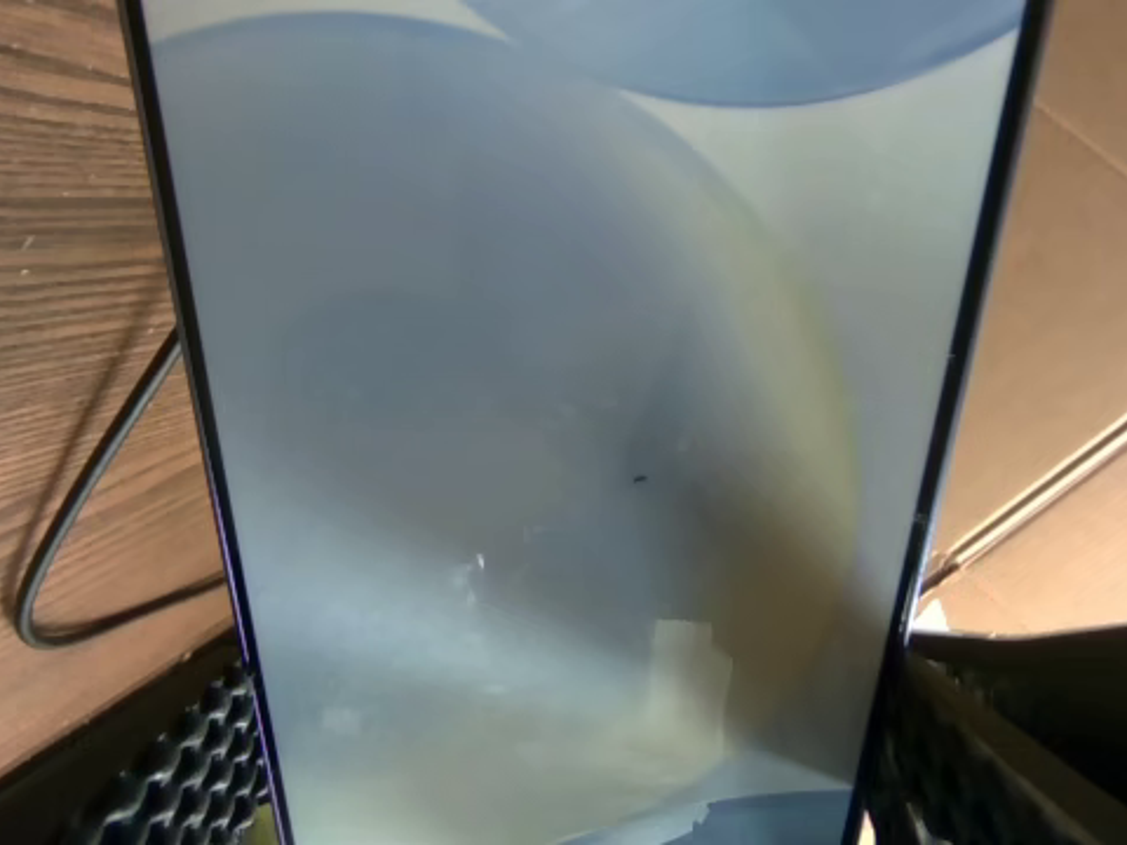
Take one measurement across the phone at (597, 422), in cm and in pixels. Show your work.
Actual span ≈ 7.4 cm
Endpoints: (200, 422), (952, 422)
Span in pixels = 952 - 200 = 752 px
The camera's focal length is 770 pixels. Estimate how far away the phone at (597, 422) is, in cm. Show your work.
Distance = focal length · actual span / span in pixels = 770 · 7.4 / 752 = 7.6 cm
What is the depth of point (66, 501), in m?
0.198
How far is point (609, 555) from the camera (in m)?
0.080
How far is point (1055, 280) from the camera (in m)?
0.736
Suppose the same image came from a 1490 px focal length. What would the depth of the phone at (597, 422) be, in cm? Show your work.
Distance = focal length · actual span / span in pixels = 1490 · 7.4 / 752 = 14.7 cm
